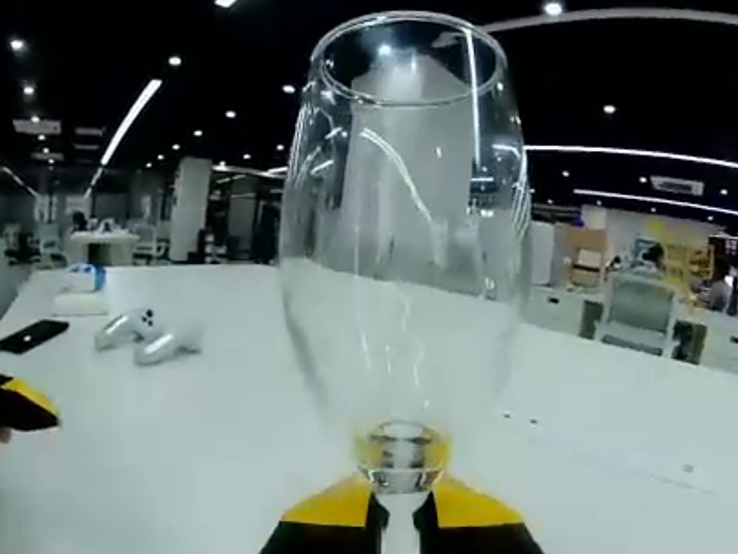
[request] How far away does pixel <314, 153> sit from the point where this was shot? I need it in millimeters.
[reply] It's about 93mm away.
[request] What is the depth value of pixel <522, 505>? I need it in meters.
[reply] Its depth is about 0.266m.
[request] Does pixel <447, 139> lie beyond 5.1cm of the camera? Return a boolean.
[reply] True
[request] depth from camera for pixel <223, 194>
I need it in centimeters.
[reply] It's about 614.0cm away.
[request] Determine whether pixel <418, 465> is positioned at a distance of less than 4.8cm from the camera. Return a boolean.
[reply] False
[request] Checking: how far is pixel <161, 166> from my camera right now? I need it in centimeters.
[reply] Close to 604.3cm.
